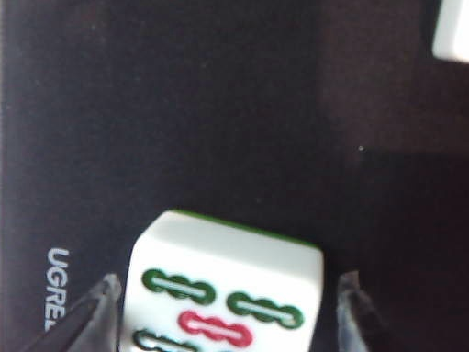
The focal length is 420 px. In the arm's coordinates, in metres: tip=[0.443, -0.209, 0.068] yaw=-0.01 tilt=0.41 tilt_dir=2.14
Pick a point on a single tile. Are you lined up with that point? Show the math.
Single tile: pixel (225, 291)
Going straight down, the gripper lands at: (224, 299)
Error right in the image: about 0.001 m
Error up in the image: about 0.003 m
Image right, in the arm's axes = (cos(yaw), sin(yaw)) = (cos(-0.01), sin(-0.01)) = (1.000, -0.010)
Image up, in the arm's axes = (-sin(yaw), cos(yaw)) = (0.010, 1.000)
Move = error right * image right + error up * image up = 0.001 * (1.000, -0.010) + 0.003 * (0.010, 1.000) = (0.001, 0.003) m
Goal = tip + move = (0.443, -0.209) + (0.001, 0.003) = (0.444, -0.206) m
Length of the move = sqrt(0.001^2 + 0.003^2) = 0.003 m
Lined up (within 0.02 m)? 0.003 < 0.02, so yes
